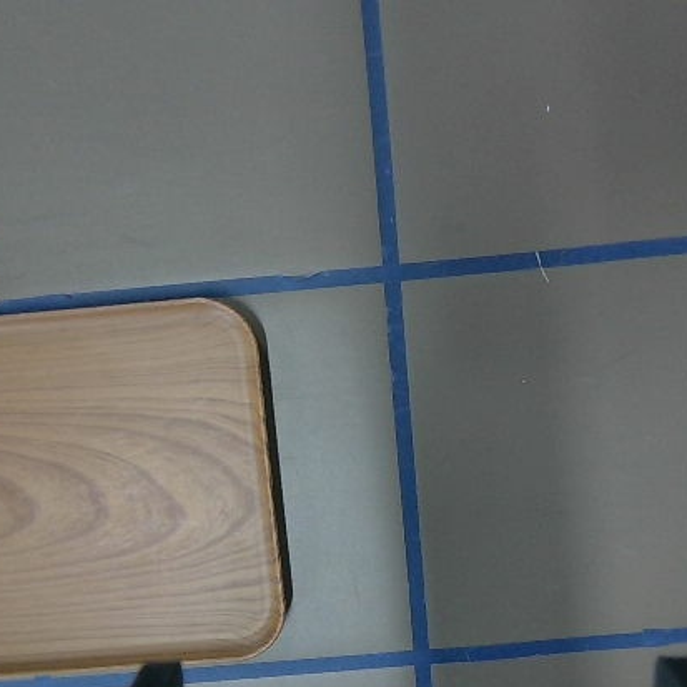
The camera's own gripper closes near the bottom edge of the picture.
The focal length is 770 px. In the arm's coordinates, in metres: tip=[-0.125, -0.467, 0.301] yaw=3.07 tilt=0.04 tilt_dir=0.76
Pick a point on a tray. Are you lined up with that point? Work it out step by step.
Tray: pixel (44, 483)
Going straight down, the gripper lands at: (389, 426)
Gap right in the picture ≈ -0.212 m
Gap up in the picture ≈ -0.034 m
Picture right, in the arm's axes = (cos(yaw), sin(yaw)) = (cos(3.07), sin(3.07)) = (-0.997, 0.072)
Picture up, in the arm's axes = (-sin(yaw), cos(yaw)) = (-0.072, -0.997)
Move = gap right × picture right + gap up × picture up = -0.212 × (-0.997, 0.072) + (-0.034) × (-0.072, -0.997) = (0.214, 0.019) m
New position = tip + move = (-0.125, -0.467) + (0.214, 0.019) = (0.089, -0.448) m
Distance to move = √(0.214² + 0.019²) = 0.215 m
Lined up (within 0.02 m)? 0.215 ≥ 0.02, so no
